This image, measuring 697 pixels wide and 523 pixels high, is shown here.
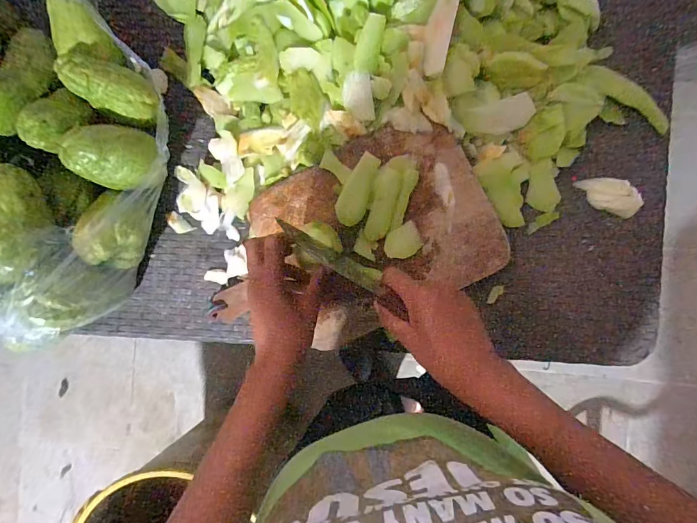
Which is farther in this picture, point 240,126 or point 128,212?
point 240,126

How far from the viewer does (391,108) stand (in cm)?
50.2

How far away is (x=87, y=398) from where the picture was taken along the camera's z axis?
53.57 inches

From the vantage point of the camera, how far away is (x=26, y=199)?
0.464 metres

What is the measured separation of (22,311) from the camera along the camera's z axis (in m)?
0.460

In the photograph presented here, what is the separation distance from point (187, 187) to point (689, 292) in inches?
60.38

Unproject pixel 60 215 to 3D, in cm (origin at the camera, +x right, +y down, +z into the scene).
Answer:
(-36.2, -5.8, 49.5)

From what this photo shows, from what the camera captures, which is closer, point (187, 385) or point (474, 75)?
point (474, 75)

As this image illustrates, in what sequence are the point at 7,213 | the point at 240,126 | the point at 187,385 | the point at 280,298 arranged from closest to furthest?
the point at 280,298, the point at 7,213, the point at 240,126, the point at 187,385

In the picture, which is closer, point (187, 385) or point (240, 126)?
point (240, 126)

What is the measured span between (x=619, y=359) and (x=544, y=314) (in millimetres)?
111

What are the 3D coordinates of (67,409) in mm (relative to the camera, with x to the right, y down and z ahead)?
(-976, 513, 1369)

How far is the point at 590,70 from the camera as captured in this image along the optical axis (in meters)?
0.471

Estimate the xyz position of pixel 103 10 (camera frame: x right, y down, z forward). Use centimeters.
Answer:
(-34.5, -35.3, 55.2)

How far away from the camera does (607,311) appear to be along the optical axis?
513mm

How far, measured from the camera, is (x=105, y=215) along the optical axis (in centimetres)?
48.0

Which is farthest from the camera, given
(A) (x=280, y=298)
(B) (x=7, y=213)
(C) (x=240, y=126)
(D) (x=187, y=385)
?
(D) (x=187, y=385)

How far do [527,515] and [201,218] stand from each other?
52.0 cm

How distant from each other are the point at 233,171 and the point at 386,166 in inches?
8.47

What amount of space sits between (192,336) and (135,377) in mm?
954

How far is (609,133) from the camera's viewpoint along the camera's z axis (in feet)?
1.617

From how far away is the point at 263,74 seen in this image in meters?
0.524

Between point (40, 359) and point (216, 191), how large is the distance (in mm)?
1275
